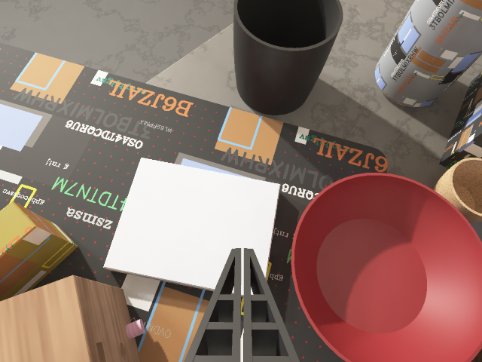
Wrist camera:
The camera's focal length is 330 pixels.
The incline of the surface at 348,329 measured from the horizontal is 47 degrees.
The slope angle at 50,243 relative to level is 90 degrees.
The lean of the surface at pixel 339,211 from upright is 41 degrees.
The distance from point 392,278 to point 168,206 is 0.174 metres.
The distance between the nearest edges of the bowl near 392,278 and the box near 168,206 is 0.020 metres.
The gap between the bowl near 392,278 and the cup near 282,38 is 0.081 metres.
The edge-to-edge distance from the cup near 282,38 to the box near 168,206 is 0.069 metres.
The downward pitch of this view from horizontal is 67 degrees.
